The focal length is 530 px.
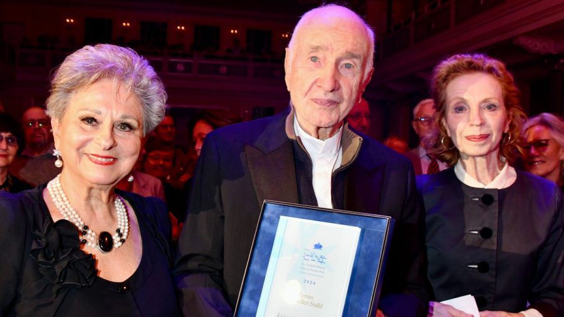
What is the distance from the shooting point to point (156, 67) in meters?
21.1

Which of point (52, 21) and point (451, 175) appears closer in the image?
point (451, 175)

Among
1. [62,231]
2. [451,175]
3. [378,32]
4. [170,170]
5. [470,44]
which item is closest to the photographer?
[62,231]

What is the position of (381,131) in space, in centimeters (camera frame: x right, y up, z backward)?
(415, 111, -2197)

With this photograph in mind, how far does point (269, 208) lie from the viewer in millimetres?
1727

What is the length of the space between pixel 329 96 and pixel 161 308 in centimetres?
102

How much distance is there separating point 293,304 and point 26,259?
3.05 feet

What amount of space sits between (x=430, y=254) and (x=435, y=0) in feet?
48.4

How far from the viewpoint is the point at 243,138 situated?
6.86 feet

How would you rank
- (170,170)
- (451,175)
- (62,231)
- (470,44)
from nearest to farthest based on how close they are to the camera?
(62,231), (451,175), (170,170), (470,44)

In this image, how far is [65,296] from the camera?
1825 mm

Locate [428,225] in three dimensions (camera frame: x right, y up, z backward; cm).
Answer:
(71, -32, -254)

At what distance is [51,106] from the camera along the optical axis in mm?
1979

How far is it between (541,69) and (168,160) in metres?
11.3

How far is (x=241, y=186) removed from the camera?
1.99 meters

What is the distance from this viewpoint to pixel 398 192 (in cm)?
212

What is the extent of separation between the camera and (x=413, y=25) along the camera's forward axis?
16.4 meters

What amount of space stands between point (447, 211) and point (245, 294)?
4.20 ft

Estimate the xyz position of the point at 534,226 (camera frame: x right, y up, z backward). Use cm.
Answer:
(116, -31, -242)

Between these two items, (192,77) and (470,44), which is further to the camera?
(192,77)

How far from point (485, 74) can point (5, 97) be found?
21243 mm

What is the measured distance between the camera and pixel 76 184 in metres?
2.04

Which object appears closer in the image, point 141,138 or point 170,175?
point 141,138
